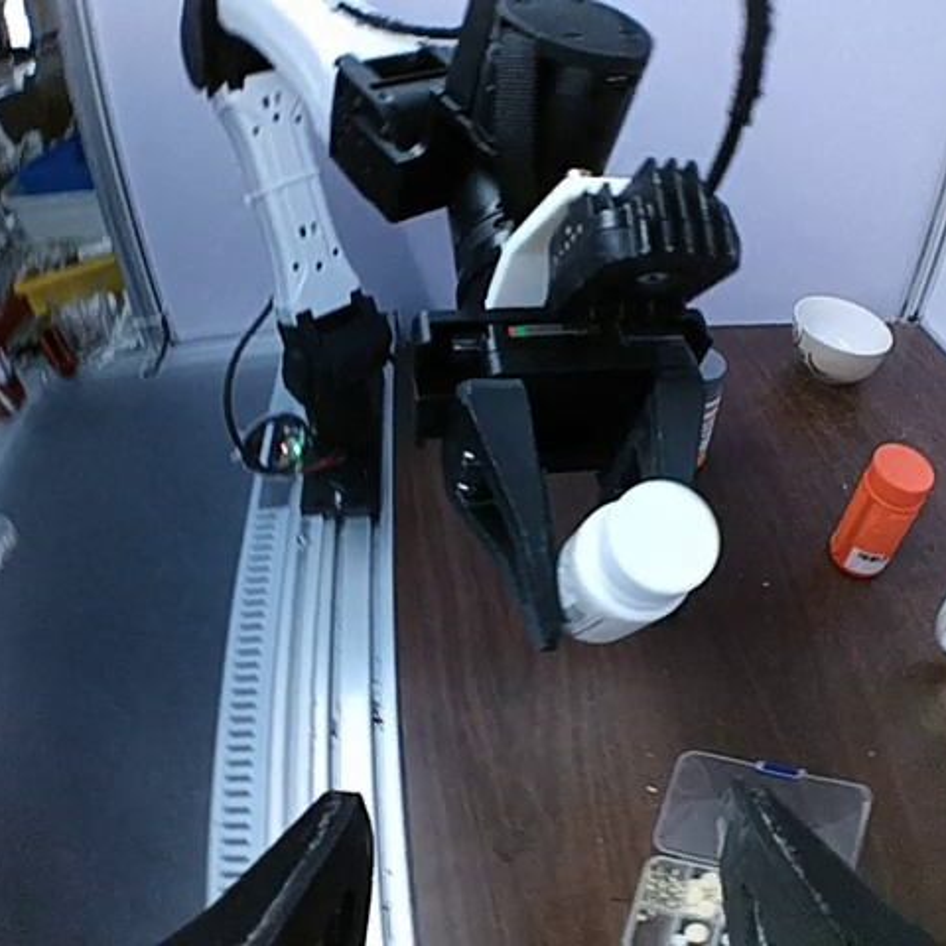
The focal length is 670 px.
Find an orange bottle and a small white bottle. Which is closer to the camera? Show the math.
Orange bottle: at (893, 487), depth ≈ 44.0 cm
Small white bottle: at (649, 546), depth ≈ 15.3 cm
Depths: 15.3 < 44.0
Answer: small white bottle
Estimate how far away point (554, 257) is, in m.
0.17
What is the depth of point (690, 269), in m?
0.14
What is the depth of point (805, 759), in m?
0.40
